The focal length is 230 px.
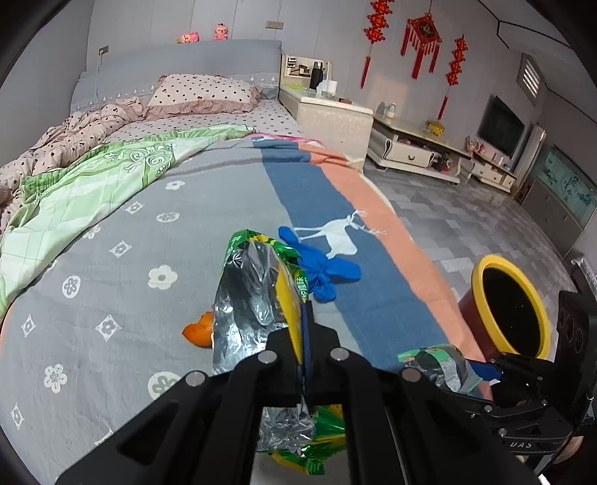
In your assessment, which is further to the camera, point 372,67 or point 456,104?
point 456,104

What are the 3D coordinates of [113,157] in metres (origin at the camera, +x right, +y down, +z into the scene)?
(-0.584, -0.306, 0.501)

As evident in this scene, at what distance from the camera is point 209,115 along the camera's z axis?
1.19 metres

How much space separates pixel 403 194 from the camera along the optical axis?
67.46 inches

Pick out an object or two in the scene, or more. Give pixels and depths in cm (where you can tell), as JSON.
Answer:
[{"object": "yellow-rimmed bin", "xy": [511, 306]}, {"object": "bed", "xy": [112, 208], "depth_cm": 37.5}]

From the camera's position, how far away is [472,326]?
1.007 feet

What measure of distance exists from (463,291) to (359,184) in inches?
40.75

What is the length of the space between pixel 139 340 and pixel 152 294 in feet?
0.23

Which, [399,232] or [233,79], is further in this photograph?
[233,79]

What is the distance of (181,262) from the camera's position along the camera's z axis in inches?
12.42

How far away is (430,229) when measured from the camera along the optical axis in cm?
143.0

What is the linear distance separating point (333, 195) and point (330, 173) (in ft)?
0.34

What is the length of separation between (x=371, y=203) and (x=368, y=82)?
229.1 centimetres

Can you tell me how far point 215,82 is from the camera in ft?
3.90

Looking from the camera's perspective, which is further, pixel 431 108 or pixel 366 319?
pixel 431 108

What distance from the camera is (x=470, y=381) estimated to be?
0.14 metres

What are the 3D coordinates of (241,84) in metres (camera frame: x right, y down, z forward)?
(-0.398, -1.186, 1.243)

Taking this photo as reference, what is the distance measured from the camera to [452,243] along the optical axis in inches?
54.19
